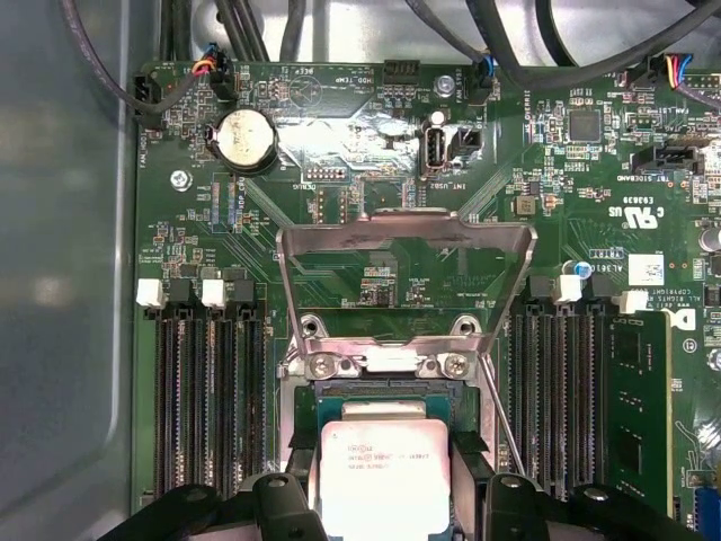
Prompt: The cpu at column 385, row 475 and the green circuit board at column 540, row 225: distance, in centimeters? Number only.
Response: 10.2

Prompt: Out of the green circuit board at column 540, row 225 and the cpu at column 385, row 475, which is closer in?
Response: cpu

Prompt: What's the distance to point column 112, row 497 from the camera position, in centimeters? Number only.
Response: 15.0

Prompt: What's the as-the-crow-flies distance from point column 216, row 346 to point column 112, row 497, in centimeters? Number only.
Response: 6.1

